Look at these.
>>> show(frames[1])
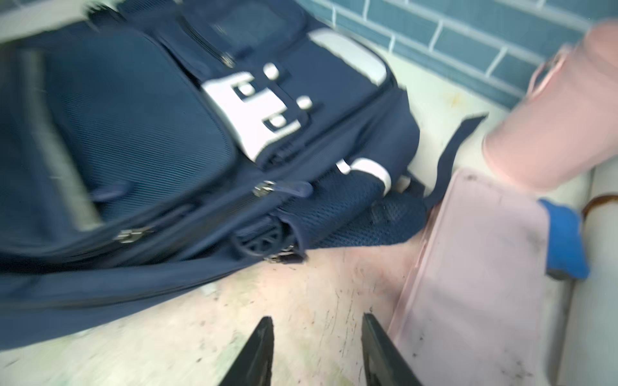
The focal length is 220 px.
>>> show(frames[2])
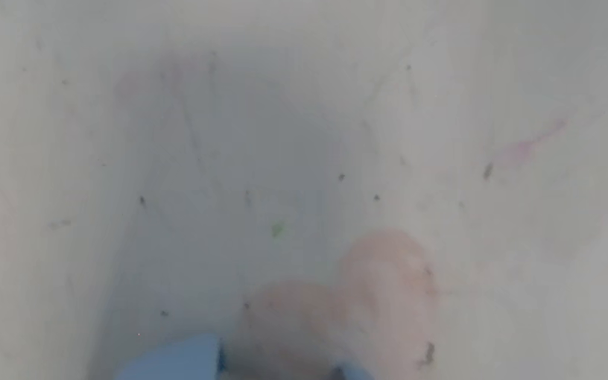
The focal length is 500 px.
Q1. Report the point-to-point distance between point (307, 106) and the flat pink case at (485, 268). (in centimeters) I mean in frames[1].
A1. about 20.3cm

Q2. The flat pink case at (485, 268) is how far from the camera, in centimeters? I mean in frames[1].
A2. about 17.7cm

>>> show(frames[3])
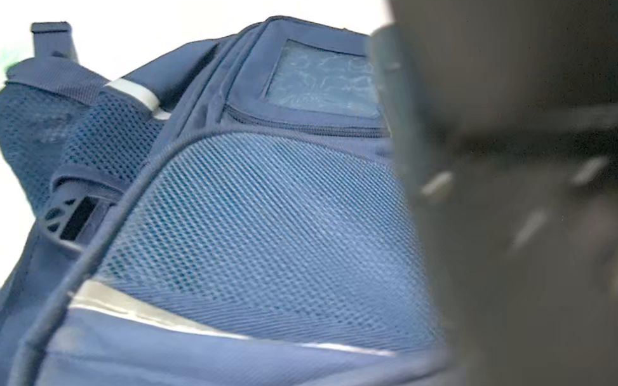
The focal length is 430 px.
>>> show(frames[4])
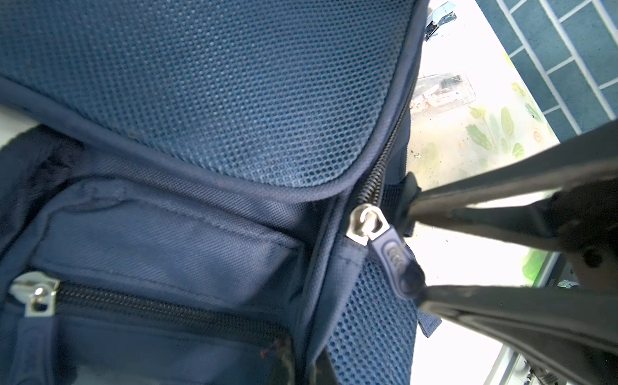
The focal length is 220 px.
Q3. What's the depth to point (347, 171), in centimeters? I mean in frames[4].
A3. about 7.7cm

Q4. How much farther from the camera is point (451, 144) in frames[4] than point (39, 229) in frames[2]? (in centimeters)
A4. 22.3cm

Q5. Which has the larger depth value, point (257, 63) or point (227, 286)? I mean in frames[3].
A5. point (257, 63)

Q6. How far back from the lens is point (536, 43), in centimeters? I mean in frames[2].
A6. about 9.8cm

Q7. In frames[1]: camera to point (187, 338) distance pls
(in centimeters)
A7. about 17.0cm

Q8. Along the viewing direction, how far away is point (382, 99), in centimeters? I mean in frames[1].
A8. about 22.6cm

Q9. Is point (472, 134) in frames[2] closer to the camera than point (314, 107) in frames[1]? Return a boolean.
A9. true

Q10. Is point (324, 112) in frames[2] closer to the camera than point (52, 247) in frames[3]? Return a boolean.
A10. true

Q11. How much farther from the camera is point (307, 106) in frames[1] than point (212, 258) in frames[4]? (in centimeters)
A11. 12.4cm

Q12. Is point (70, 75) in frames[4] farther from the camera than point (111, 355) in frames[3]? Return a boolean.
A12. false

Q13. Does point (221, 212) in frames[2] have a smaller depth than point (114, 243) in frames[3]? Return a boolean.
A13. true

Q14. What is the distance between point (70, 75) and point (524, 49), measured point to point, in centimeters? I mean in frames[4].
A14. about 66.3cm

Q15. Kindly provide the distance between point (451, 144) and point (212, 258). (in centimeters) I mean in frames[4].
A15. about 32.9cm

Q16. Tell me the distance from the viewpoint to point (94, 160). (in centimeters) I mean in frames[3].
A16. about 23.1cm

